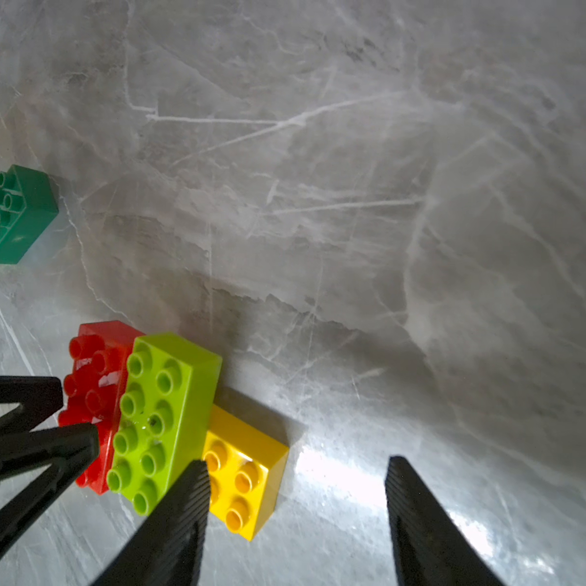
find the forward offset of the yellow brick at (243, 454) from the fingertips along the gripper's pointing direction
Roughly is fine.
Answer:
Approx. 0.03 m
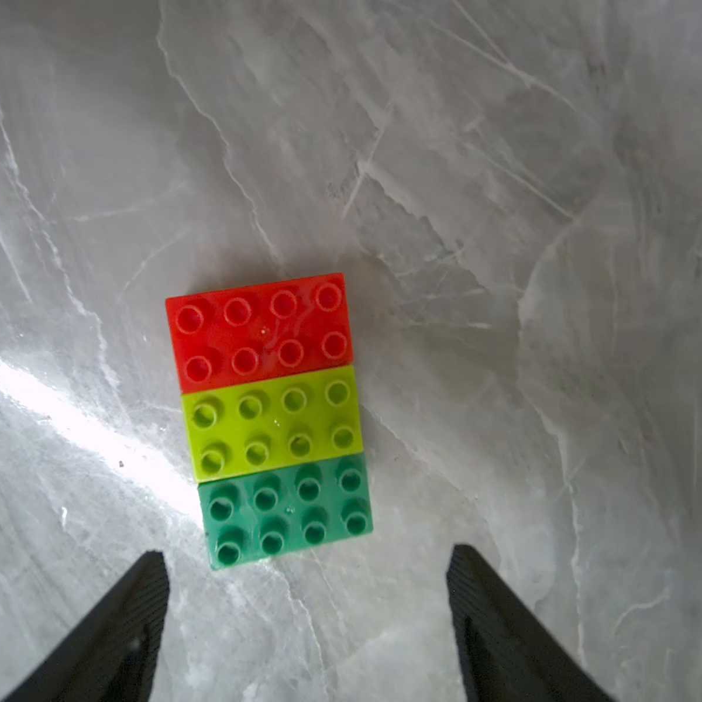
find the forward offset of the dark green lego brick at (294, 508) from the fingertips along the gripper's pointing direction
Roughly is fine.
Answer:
Approx. 0.05 m
